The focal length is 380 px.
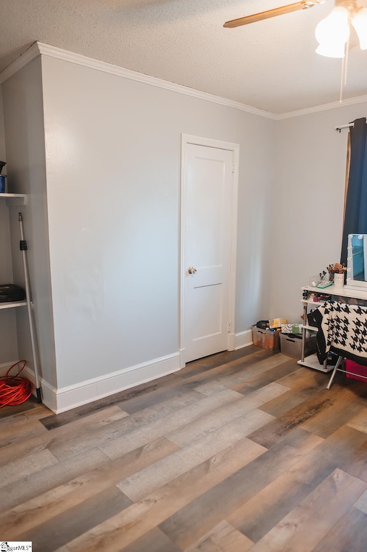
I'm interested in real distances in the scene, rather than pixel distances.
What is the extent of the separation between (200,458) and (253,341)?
2213 mm

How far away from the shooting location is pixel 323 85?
3.26m

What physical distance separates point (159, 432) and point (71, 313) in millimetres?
1072

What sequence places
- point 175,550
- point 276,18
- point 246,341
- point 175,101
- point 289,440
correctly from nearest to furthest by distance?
point 175,550
point 276,18
point 289,440
point 175,101
point 246,341

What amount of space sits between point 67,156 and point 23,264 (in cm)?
94

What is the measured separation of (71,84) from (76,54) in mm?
200

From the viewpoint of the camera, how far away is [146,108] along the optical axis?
3107 millimetres

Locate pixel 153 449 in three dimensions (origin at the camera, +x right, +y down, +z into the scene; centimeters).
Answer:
(-19, 111, 242)

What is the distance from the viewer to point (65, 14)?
2.11 m

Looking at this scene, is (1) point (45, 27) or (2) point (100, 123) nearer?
(1) point (45, 27)

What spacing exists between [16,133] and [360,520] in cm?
335

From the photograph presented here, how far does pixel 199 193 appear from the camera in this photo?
143 inches

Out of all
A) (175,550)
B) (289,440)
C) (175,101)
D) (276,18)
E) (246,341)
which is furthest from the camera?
(246,341)

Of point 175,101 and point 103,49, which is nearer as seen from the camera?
point 103,49

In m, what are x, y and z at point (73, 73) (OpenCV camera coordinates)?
(-0.78, -1.43, 2.67)

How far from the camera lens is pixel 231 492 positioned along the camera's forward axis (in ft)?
6.72

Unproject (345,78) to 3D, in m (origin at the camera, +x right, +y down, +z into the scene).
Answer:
(1.32, -1.60, 3.07)

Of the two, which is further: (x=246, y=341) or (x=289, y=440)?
(x=246, y=341)

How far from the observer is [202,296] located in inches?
150

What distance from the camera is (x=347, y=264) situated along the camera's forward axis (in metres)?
3.69

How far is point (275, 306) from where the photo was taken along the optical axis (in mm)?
4578

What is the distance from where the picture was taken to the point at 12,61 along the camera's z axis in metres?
2.76

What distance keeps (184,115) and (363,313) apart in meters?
2.24
